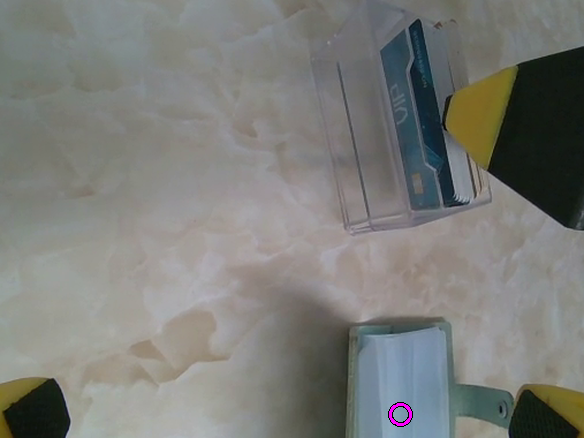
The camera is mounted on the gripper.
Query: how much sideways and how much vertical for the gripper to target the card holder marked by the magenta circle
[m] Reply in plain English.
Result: 0.065 meters right and 0.130 meters down in the gripper's own frame.
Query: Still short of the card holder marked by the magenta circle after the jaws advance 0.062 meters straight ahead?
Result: yes
